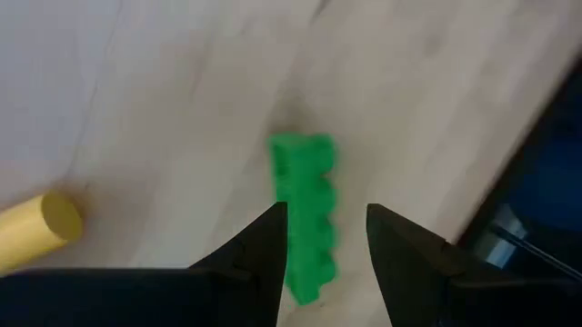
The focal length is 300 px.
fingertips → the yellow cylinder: 0.15 m
